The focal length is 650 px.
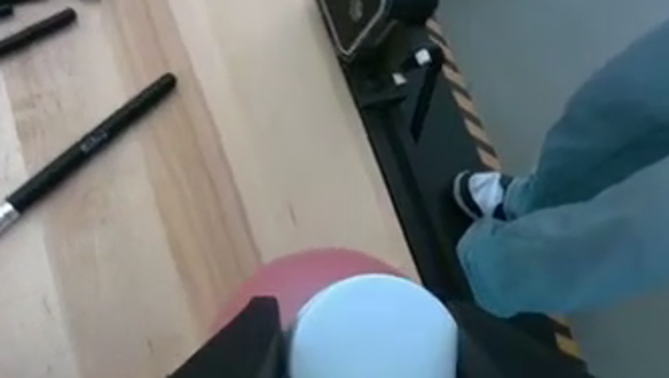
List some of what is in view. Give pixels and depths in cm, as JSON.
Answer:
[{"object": "pink bottle", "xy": [346, 374], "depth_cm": 9.1}]

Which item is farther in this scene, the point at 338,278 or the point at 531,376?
the point at 338,278

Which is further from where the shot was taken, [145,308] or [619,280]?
[619,280]

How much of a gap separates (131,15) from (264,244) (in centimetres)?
11.4

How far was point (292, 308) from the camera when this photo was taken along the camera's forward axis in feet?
0.382

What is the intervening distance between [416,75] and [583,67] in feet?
4.418

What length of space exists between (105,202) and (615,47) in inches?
60.77

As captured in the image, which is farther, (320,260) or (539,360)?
(320,260)

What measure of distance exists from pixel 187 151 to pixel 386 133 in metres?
0.089

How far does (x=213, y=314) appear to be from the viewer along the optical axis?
0.815ft

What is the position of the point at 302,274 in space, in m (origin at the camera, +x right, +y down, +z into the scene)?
(-0.006, 0.016, 0.124)

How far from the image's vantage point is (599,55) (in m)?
1.535

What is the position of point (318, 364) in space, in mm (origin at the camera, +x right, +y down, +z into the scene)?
(-2, 25, 91)

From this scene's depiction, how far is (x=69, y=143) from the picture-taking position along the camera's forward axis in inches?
9.93

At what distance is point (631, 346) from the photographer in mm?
1325

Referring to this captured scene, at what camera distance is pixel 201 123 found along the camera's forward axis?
27.2 centimetres

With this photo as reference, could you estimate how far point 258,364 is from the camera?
0.079 meters

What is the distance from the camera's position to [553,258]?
91.2 cm
